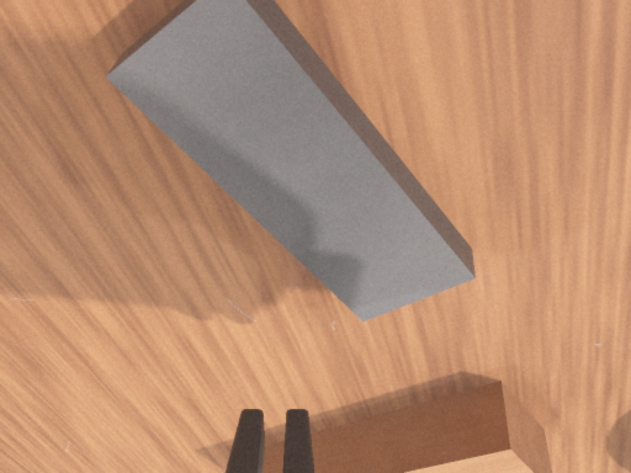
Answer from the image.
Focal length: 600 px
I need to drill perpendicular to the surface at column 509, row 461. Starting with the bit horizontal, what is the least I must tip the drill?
90°.
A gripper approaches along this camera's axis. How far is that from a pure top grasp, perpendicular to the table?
44°.
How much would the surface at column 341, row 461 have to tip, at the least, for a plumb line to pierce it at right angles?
90°.
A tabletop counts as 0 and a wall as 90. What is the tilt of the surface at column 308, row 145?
0°.
